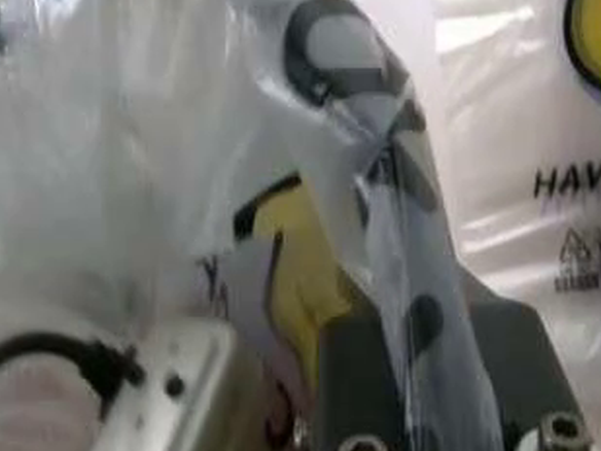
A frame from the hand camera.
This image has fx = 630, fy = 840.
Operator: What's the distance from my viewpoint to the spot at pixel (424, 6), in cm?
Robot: roughly 46.2 centimeters
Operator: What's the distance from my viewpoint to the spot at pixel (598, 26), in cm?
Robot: roughly 36.5 centimeters
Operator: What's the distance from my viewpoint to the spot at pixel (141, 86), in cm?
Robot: roughly 14.2 centimeters
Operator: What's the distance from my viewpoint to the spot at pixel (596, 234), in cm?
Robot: roughly 39.0 centimeters
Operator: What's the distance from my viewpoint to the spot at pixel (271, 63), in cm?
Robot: roughly 11.3 centimeters
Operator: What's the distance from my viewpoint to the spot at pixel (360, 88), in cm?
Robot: roughly 10.3 centimeters
